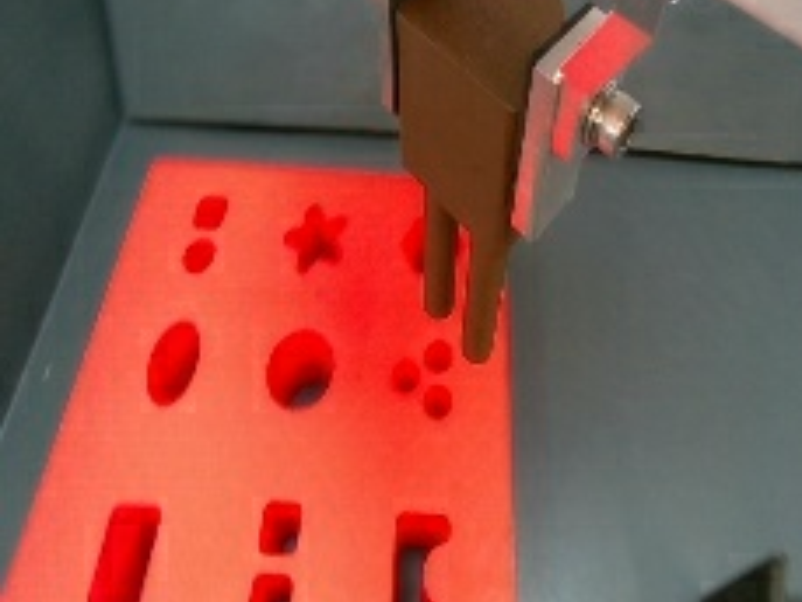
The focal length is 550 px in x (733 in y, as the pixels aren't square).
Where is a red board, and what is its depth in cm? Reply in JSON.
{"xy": [267, 414], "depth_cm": 28.2}
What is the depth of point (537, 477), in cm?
32.2
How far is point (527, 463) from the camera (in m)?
0.326
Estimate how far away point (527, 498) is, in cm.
31.6
